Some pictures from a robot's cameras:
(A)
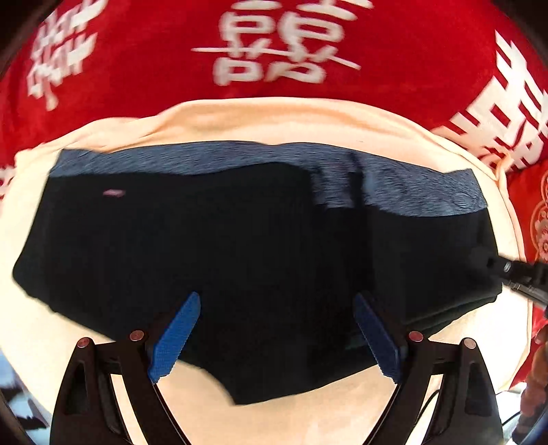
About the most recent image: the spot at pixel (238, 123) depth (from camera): 22.0 centimeters
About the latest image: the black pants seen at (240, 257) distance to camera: 15.3 centimeters
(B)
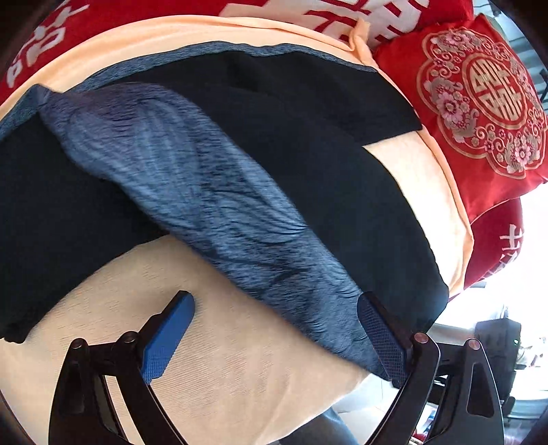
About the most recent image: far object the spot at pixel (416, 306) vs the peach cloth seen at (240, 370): the spot at pixel (416, 306)
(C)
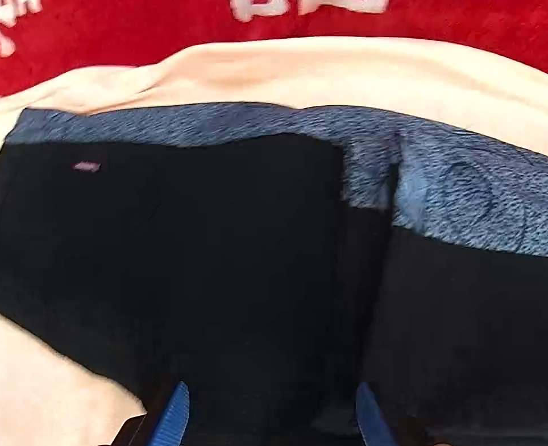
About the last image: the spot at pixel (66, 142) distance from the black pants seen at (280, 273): 22.1 centimeters
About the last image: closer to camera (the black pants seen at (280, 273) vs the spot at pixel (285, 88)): the black pants seen at (280, 273)
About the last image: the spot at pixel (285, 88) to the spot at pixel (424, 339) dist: 20.5 centimeters
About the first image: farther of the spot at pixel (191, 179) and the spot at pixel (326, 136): the spot at pixel (326, 136)
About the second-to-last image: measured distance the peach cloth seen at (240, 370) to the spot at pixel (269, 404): 4.8 centimeters
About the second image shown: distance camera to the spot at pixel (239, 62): 16.3 centimeters
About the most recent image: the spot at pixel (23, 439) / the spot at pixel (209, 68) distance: 34.8 centimeters
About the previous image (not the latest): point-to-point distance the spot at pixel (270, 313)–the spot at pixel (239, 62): 23.8 centimeters
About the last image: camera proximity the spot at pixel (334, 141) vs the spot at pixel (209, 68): the spot at pixel (334, 141)
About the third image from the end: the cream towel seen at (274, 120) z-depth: 22.1 centimeters
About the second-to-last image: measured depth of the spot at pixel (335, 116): 19.7 centimeters
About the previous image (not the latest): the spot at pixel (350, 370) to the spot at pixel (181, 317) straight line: 16.9 centimeters
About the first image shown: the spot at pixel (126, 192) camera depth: 16.6 centimeters
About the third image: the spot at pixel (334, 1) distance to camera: 21.0 centimeters
